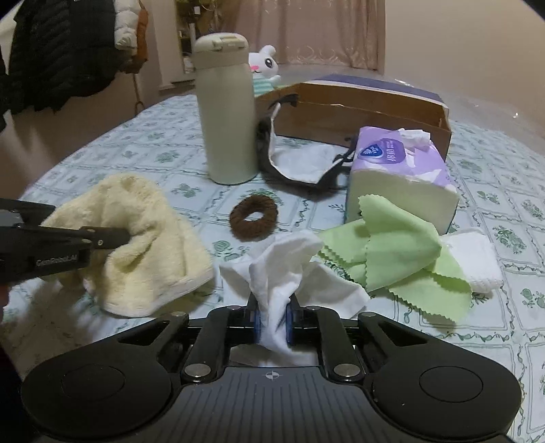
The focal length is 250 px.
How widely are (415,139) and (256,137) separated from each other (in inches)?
7.09

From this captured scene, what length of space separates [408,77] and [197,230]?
4.497 ft

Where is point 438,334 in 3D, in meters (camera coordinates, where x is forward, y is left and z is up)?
(0.137, -0.114, -0.067)

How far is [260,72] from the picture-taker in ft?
1.666

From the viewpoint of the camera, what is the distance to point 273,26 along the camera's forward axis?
1.577 m

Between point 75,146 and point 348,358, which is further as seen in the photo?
point 75,146

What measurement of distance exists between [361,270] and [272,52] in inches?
23.78

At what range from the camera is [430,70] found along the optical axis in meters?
0.920

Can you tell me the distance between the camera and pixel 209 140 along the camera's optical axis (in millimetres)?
279

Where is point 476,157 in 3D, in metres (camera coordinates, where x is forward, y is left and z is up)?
(0.334, -0.371, 0.140)

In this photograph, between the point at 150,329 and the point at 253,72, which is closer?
the point at 150,329

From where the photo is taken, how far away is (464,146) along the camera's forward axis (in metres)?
0.370

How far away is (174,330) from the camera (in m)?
0.075

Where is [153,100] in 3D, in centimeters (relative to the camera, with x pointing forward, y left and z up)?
(149.8, 84.6, 96.5)

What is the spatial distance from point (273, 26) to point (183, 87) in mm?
961

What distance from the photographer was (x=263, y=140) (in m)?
0.285

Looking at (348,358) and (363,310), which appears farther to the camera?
(363,310)

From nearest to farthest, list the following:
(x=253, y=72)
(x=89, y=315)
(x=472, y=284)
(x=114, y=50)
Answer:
(x=472, y=284), (x=89, y=315), (x=253, y=72), (x=114, y=50)

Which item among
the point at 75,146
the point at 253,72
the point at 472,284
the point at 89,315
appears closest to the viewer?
the point at 472,284

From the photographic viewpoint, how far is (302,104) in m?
0.354

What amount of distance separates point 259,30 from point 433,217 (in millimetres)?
2255

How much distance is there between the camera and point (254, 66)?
499 mm

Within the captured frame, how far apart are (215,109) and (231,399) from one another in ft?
0.893
